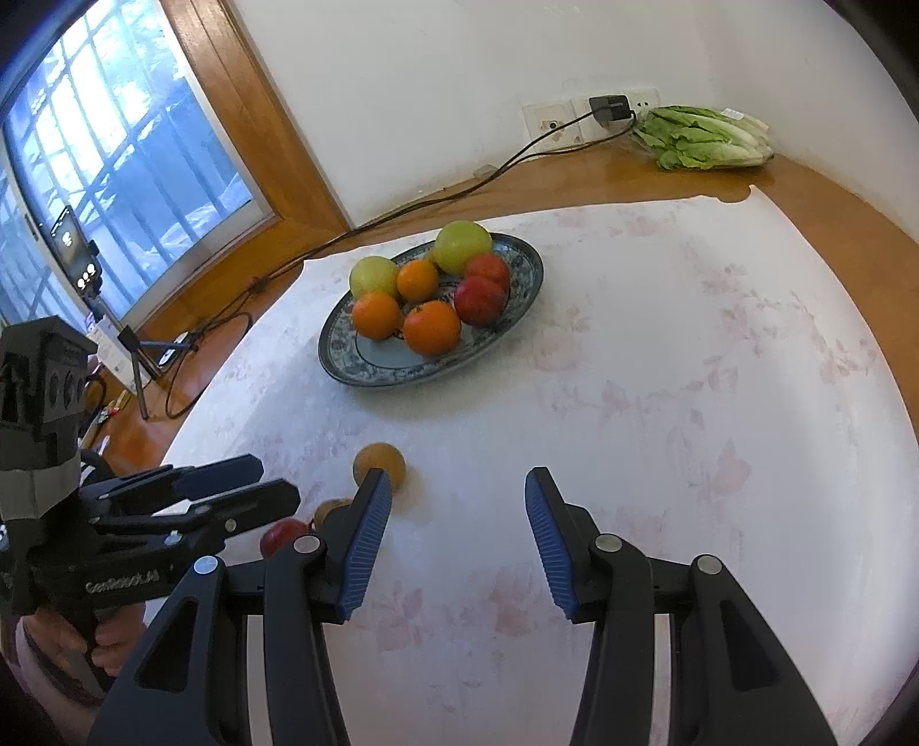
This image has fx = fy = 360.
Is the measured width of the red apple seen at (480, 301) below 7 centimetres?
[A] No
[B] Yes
[B]
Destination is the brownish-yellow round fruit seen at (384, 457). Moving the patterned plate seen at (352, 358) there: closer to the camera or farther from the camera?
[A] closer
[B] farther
[A]
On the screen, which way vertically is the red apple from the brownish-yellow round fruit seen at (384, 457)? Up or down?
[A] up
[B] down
[A]
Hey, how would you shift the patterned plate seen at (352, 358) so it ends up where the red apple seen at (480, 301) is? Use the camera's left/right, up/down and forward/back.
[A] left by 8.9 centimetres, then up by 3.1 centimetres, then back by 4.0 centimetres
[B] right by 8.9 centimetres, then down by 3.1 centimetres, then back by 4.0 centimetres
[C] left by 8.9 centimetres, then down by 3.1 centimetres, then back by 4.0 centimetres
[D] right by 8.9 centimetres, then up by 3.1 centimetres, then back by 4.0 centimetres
[D]
